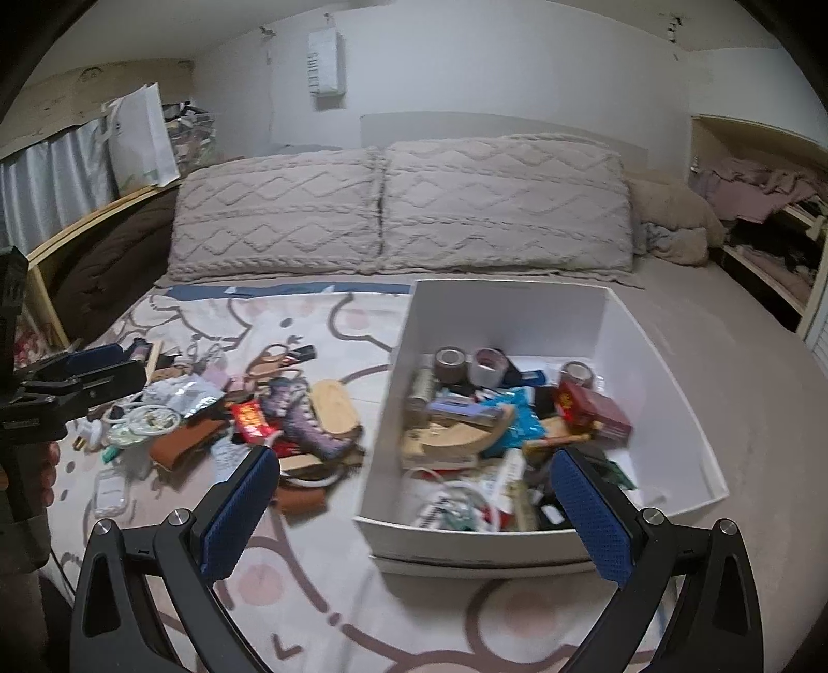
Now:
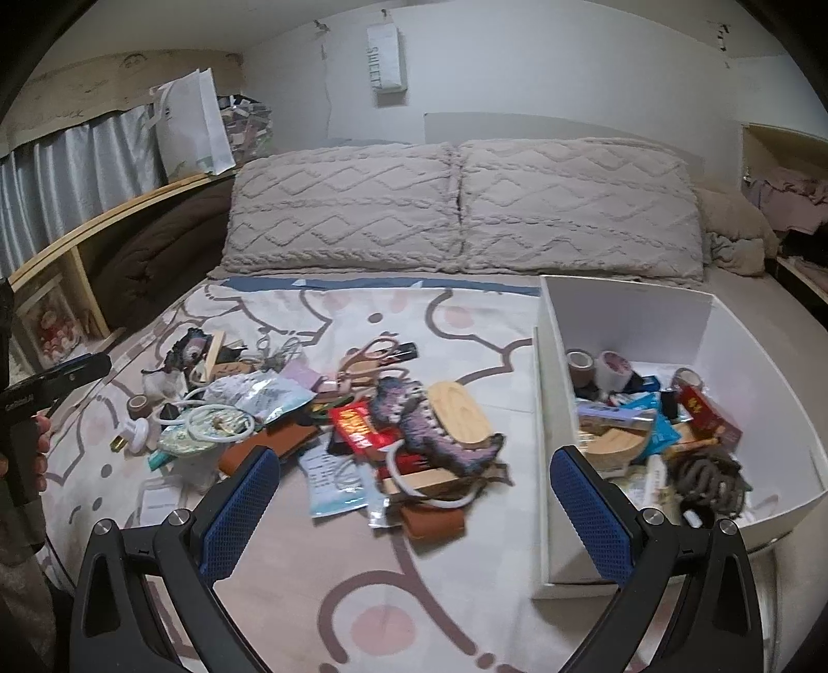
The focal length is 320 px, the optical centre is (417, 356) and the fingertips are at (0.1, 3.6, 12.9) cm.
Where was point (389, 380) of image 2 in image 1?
[278, 380]
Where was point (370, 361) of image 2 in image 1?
[270, 363]
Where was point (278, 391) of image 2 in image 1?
[197, 392]
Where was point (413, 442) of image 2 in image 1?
[289, 432]
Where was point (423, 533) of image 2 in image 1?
[287, 506]
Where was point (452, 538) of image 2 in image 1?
[316, 513]
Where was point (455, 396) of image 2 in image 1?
[333, 393]
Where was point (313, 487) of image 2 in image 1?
[217, 470]
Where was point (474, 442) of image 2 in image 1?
[341, 433]
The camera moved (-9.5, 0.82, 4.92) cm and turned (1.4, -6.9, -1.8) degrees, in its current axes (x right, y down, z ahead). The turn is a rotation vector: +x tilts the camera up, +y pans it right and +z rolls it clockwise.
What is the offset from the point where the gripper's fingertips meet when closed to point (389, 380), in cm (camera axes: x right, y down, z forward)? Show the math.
Same point in image 1: (278, 380)
Lens distortion: too large to triangulate
Depth ~ 33.0 cm
Right of the camera = (x - centre x) * depth / focal length = (389 - 417) * 33.0 / 320 = -2.9 cm
Down from the camera = (y - centre y) * depth / focal length = (380 - 356) * 33.0 / 320 = 2.5 cm
Offset = (right, down, depth) - fingertips = (-2.9, 2.5, 33.0) - (0.1, 3.6, 12.9) = (-3.0, -1.1, 20.1) cm
Would closing now pinch that exact spot? no
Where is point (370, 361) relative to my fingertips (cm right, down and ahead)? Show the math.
Same point in image 1: (270, 363)
Lens distortion: too large to triangulate
Depth ~ 38.5 cm
Right of the camera = (x - centre x) * depth / focal length = (370 - 417) * 38.5 / 320 = -5.7 cm
Down from the camera = (y - centre y) * depth / focal length = (361 - 356) * 38.5 / 320 = 0.6 cm
Offset = (right, down, depth) - fingertips = (-5.7, 0.6, 38.5) - (0.1, 3.6, 12.9) = (-5.8, -3.0, 25.6) cm
Would closing now pinch that exact spot? no
